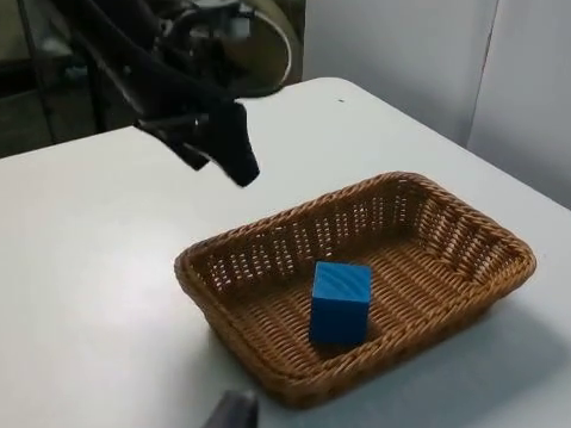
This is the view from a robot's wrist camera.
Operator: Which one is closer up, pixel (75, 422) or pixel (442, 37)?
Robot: Pixel (75, 422)
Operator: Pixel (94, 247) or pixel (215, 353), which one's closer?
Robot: Pixel (215, 353)
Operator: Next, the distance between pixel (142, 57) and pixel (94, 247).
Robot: 288 millimetres
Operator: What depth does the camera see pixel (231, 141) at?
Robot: 589 millimetres
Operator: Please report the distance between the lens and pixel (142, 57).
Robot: 531 millimetres
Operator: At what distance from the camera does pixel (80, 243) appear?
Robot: 763 millimetres
